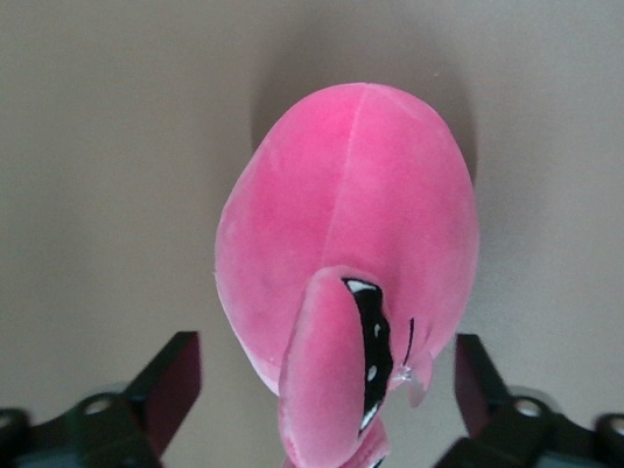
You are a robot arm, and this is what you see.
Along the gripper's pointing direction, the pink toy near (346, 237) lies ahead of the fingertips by 16 millimeters.
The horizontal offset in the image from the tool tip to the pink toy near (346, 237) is 6 millimeters to the right.
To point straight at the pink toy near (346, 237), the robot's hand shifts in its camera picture up.
